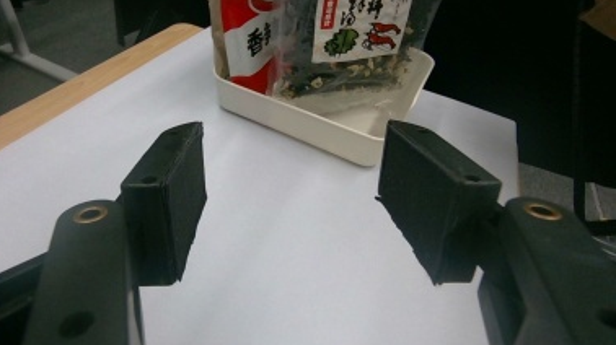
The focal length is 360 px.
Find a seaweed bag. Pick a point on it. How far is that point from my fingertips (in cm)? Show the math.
Where the fingertips would meet: at (286, 149), depth ≈ 10.8 cm
Seaweed bag: at (356, 13), depth ≈ 35.0 cm
Forward = object depth - fingertip depth = 35.0 - 10.8 = 24.2 cm
Right of the fingertips ≈ 8.0 cm
Down from the fingertips ≈ -14.5 cm
Distance = √(forward² + right² + down²) = √(24.2² + 8.0² + (-14.5)²) = 29.3 cm
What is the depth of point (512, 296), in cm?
6.8
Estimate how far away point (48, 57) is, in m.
1.69
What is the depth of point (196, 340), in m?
0.25
